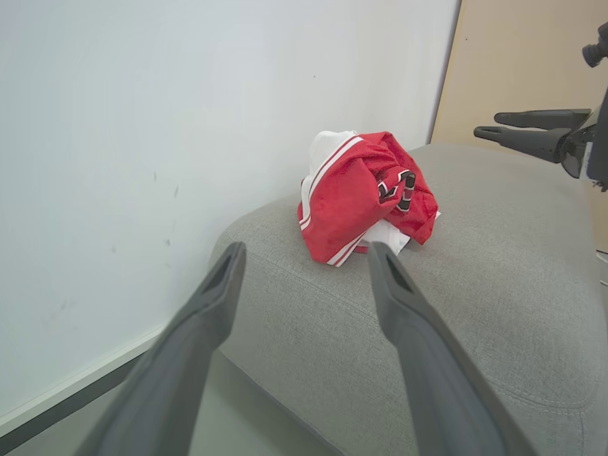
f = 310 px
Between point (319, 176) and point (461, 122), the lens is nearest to point (319, 176).
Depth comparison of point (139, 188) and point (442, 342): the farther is point (139, 188).
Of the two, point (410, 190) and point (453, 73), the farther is point (453, 73).
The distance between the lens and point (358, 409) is 35 cm.
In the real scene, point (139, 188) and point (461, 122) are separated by 116 cm, point to point.
